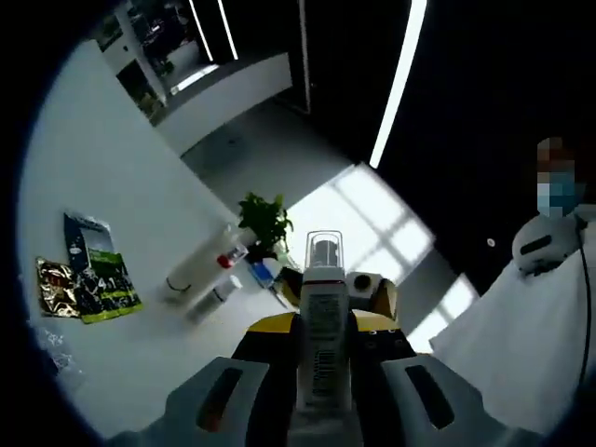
Operator: Compute the norm of the vector from the potted plant at (264, 222) to the spot at pixel (385, 189). A rough figure will do.
Robot: 7ft
Operator: What's the range from the camera to the potted plant at (264, 222)? A rough figure will do.
Robot: 3ft
Operator: Which sits further from the lens, the spot at pixel (295, 259) or the spot at pixel (249, 143)?
Robot: the spot at pixel (249, 143)
Operator: How far apart, point to point, are the spot at pixel (239, 164) and the spot at pixel (443, 374)? A rough figure will do.
Robot: 10ft
